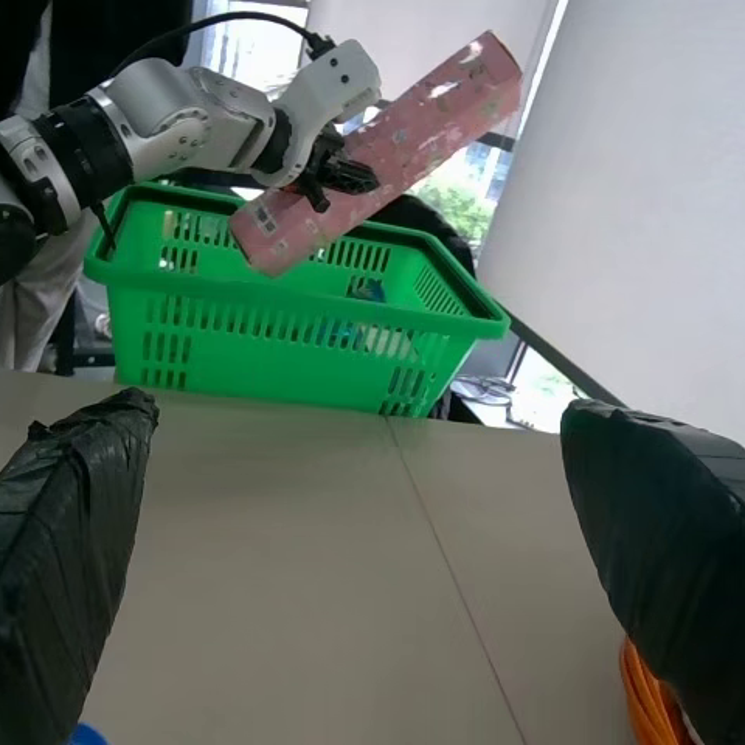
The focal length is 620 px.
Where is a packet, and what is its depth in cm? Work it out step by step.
Location: (377, 151)
Edge pixels: (247, 255), (516, 60)
Span in pixels = √((516 - 247)² + (255 - 60)²) = 332 px
Physical span ≈ 25.2 cm
Distance from the camera = focal length · physical span / span in pixels = 620 · 25.2 / 332 = 47.1 cm
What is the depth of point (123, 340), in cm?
53.1
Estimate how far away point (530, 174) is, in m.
1.06
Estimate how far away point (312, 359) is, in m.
0.56
